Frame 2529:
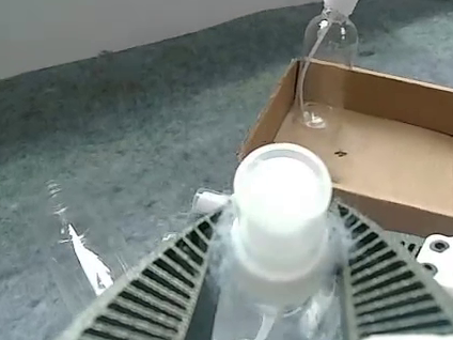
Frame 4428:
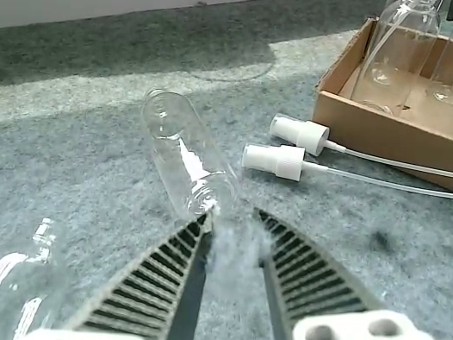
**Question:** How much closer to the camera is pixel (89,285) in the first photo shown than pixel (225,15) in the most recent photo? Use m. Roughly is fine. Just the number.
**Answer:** 0.14

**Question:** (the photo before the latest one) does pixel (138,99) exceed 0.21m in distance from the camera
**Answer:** Yes.

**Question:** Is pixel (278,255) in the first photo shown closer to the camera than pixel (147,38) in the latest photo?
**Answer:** Yes.

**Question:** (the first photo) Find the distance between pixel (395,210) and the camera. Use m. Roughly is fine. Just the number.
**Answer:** 0.29

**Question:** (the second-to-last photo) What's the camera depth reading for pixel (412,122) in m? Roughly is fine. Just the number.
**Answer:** 0.40

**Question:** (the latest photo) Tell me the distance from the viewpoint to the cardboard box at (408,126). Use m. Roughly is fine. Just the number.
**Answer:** 0.26

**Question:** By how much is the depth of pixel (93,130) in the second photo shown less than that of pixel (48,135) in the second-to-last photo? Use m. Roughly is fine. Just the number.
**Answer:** 0.10

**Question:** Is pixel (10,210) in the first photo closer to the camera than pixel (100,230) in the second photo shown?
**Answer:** No.

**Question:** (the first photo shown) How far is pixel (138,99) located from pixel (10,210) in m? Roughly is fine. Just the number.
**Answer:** 0.14

